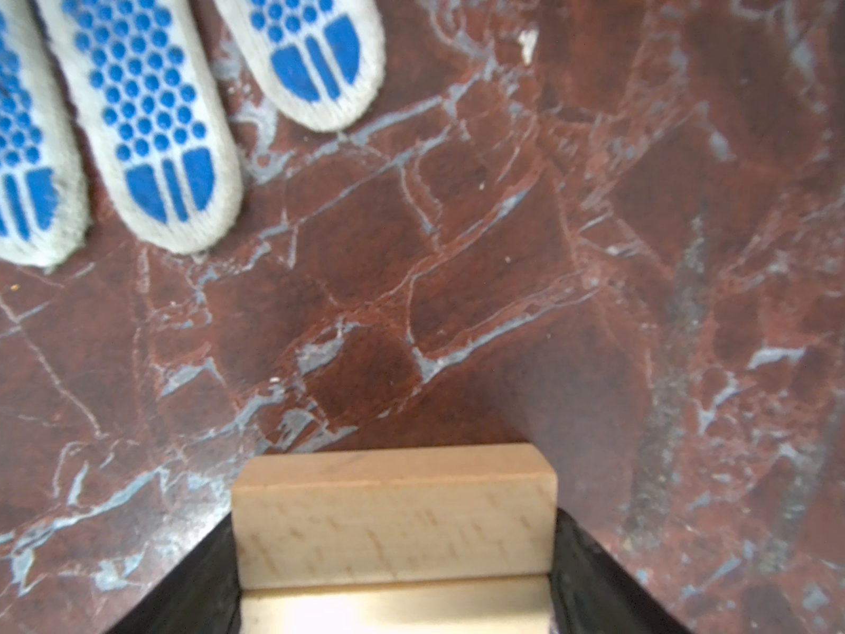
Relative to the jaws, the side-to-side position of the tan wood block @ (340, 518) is 1 centimeter left.
